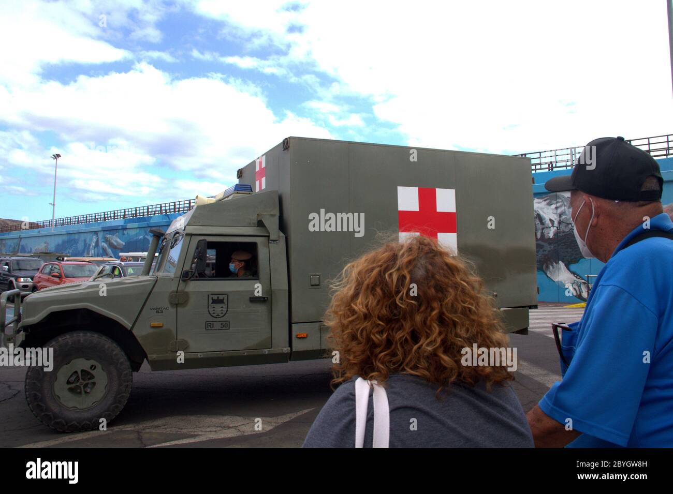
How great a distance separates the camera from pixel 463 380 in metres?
1.38

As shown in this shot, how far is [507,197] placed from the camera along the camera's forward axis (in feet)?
24.1

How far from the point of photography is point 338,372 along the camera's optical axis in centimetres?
165

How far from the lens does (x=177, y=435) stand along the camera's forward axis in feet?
16.9

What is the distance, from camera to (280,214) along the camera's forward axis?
639 centimetres

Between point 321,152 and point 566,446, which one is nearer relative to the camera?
point 566,446

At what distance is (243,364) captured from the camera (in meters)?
5.88

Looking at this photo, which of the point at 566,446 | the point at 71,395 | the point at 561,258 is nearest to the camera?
the point at 566,446

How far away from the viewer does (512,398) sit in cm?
146

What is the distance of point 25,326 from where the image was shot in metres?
5.20

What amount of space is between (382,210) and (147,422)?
3863 millimetres

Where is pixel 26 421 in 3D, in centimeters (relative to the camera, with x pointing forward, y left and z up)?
(564, 359, -203)

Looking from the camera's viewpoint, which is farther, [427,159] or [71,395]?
[427,159]

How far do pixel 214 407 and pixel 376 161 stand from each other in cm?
386

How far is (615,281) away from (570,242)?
21516 mm

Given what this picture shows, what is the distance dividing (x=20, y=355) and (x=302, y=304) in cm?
313

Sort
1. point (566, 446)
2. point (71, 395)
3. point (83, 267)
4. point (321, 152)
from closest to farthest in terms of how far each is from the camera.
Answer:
point (566, 446)
point (71, 395)
point (321, 152)
point (83, 267)

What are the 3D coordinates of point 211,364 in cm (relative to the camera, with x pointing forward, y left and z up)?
(570, 146, -138)

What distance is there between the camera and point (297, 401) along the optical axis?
6.57 meters

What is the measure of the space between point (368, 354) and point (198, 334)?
4679mm

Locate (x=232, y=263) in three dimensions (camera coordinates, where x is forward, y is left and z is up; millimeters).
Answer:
(6039, 1287, -199)

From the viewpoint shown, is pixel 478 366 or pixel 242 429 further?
pixel 242 429
